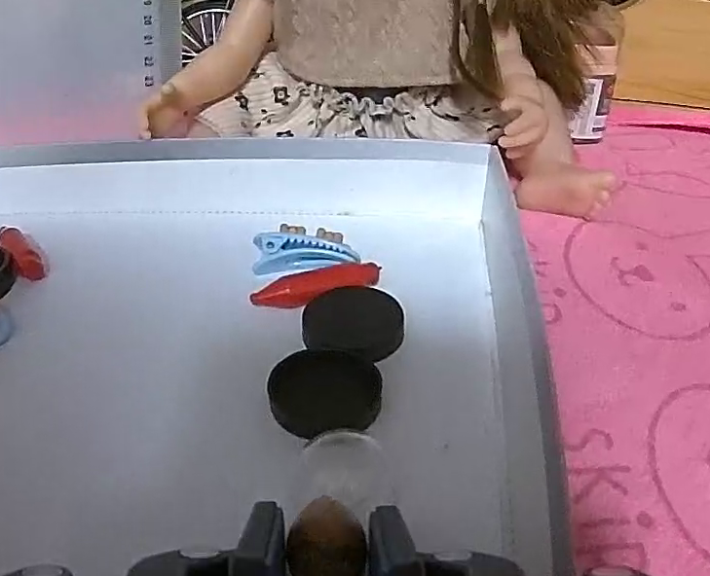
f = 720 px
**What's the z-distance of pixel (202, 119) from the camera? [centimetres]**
32.9 cm.

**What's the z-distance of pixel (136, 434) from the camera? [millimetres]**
Somewhere near 201 mm.

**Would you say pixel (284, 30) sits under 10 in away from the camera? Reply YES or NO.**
NO

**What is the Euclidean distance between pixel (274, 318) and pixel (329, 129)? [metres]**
It comes to 0.144 m.

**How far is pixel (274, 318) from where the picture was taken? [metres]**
Somewhere near 0.243 m.

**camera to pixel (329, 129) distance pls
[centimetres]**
Estimated at 35.5 cm.

